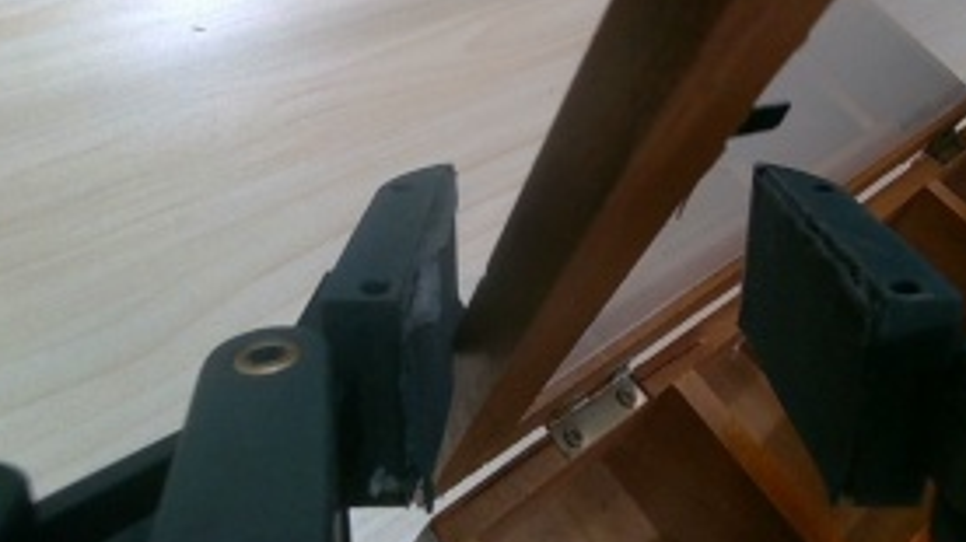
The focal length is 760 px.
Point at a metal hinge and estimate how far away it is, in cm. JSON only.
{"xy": [607, 407], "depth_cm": 16.8}
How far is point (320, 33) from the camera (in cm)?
28.5
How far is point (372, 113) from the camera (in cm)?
26.7
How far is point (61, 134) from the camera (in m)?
0.227
